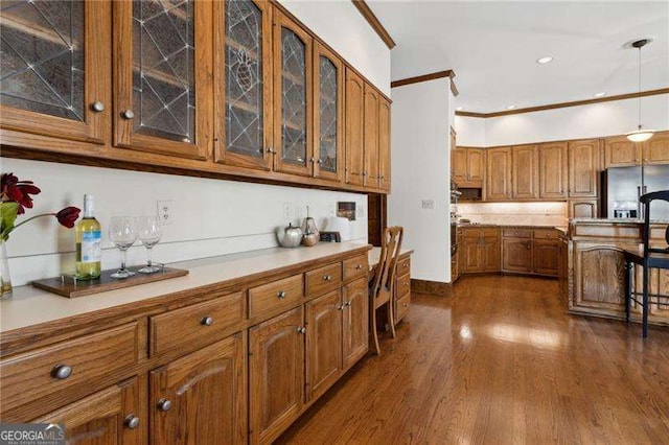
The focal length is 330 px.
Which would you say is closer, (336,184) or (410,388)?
(410,388)

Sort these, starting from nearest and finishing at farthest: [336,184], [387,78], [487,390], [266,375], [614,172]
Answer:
[266,375]
[487,390]
[336,184]
[387,78]
[614,172]

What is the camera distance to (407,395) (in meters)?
2.10

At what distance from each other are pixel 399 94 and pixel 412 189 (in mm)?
1400

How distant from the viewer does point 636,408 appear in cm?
194

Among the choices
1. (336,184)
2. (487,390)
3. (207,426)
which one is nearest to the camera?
(207,426)

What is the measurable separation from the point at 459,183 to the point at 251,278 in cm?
576

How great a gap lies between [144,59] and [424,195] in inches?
155

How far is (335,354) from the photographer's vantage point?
204 centimetres

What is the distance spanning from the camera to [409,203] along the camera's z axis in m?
4.75

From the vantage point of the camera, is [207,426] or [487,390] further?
[487,390]

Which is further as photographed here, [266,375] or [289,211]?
[289,211]

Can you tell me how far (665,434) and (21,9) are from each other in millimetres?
3191

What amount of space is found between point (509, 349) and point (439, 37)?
3249 millimetres

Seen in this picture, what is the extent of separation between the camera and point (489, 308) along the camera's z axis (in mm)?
3951

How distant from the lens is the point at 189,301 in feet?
3.67

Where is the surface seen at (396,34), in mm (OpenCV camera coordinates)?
(678, -2046, 3627)

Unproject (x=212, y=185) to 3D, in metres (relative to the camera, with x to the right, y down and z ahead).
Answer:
(-0.70, -0.21, 1.91)

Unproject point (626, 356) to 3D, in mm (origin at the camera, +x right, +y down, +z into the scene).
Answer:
(2301, 1058, 2619)

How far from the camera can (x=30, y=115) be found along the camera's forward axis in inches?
37.3

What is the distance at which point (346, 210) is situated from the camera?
3.30m

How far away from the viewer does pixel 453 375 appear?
2354 mm

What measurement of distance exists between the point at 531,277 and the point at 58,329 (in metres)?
6.46
